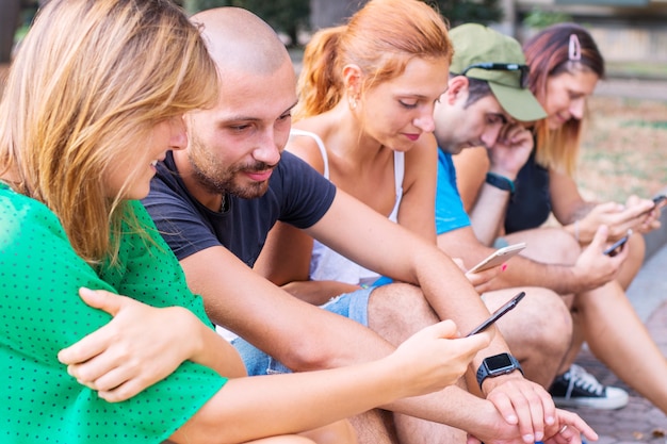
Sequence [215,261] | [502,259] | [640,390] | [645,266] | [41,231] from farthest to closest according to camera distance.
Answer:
1. [645,266]
2. [640,390]
3. [502,259]
4. [215,261]
5. [41,231]

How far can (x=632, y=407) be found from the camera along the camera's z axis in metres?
3.99

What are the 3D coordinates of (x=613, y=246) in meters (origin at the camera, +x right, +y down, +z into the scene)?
(1.08, 0.10, 3.80)

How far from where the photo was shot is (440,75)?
10.6 feet

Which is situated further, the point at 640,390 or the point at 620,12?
the point at 620,12

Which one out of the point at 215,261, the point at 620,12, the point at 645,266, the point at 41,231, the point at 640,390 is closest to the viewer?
the point at 41,231

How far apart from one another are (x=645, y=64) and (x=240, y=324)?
56.6 ft

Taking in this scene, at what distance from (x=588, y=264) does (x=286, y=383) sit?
202 cm

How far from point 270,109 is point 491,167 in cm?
196

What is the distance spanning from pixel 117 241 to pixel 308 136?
138cm

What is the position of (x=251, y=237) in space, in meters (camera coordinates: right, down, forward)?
(-0.23, 0.05, 2.77)

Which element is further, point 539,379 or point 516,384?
point 539,379

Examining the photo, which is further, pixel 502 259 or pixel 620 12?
pixel 620 12

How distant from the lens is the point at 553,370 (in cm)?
327

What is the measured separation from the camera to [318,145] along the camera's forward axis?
3.27 metres

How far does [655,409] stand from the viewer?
3.95 meters

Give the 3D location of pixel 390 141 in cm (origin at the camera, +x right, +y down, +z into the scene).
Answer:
(19, -27, 327)

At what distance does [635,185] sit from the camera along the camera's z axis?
25.6 ft

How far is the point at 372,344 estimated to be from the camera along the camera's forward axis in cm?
241

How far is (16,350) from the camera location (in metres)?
1.77

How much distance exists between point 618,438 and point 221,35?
2.20m

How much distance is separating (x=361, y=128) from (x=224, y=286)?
1150 millimetres

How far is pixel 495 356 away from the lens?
262 cm
